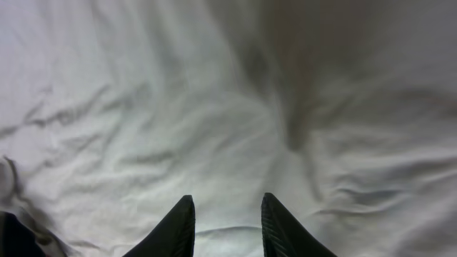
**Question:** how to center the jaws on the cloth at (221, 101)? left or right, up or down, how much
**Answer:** 0.3cm to the left and 2.7cm up.

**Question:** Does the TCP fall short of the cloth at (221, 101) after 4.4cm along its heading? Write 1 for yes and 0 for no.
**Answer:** 1

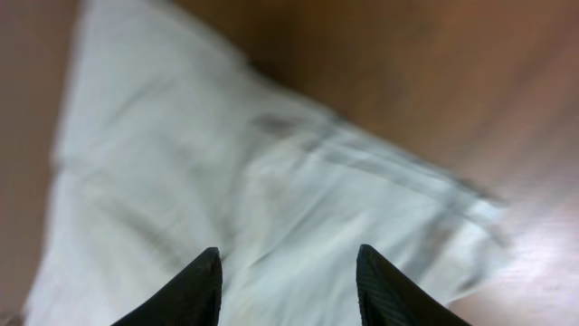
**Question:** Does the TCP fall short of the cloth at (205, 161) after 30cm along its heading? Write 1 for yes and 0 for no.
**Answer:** 0

